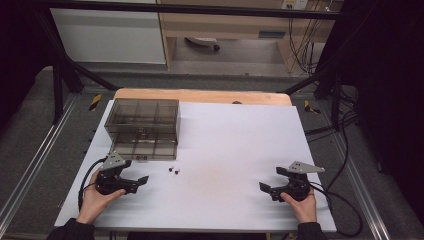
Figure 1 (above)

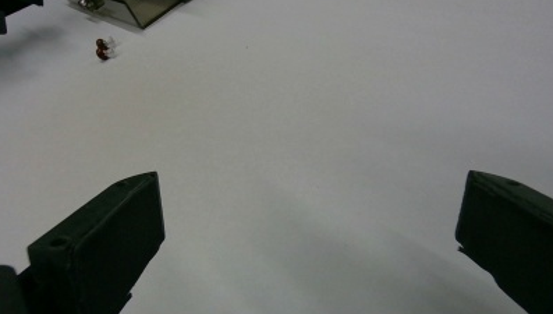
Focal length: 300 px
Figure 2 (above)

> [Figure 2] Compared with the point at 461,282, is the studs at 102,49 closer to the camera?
nope
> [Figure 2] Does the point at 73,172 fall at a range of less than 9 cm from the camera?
nope
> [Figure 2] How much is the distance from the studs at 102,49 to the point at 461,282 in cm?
33.8 cm
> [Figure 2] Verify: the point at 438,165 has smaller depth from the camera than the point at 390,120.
yep
